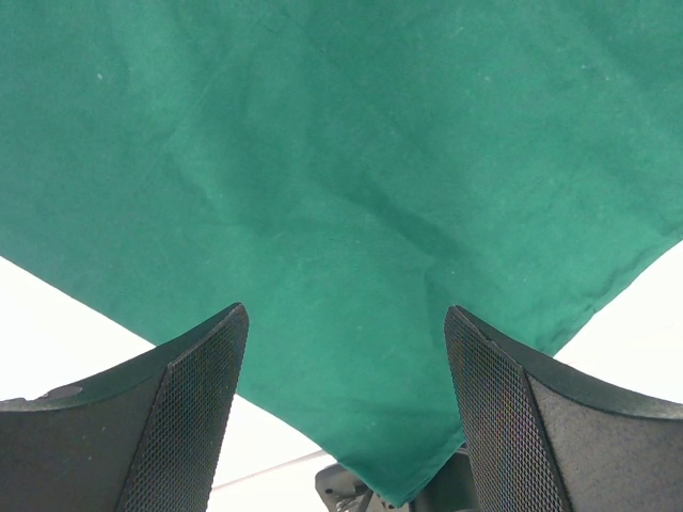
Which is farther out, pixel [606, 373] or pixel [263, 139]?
Pixel [606, 373] is further.
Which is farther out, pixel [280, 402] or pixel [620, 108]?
Pixel [280, 402] is further.
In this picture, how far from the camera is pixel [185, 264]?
Around 263 mm.
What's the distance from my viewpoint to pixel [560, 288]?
It's 286 mm away.
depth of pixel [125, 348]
Approximately 283 mm.
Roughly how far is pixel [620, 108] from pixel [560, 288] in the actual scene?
~118 mm
